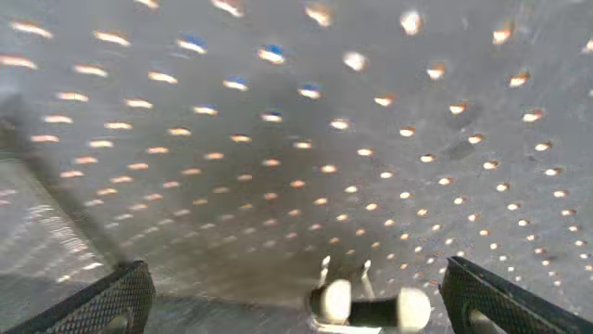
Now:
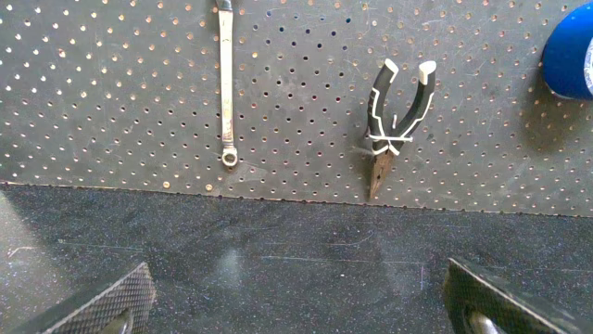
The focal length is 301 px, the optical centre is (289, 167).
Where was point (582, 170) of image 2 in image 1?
out of view
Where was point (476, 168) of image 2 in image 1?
hidden
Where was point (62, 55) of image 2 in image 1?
out of view
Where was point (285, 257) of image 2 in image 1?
out of view
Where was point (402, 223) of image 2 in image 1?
out of view
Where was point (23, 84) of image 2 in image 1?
out of view
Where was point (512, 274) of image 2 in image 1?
out of view
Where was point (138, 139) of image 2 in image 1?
out of view
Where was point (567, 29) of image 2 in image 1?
out of view
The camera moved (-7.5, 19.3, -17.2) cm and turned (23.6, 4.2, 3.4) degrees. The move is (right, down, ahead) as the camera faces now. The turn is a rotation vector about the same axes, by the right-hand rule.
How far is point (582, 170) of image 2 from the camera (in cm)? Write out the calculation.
Match in image 1: out of view, so can't triangulate
Estimated depth ≈ 36.1 cm
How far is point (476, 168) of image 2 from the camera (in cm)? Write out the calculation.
Match in image 1: hidden, so can't triangulate
Estimated depth ≈ 35.9 cm
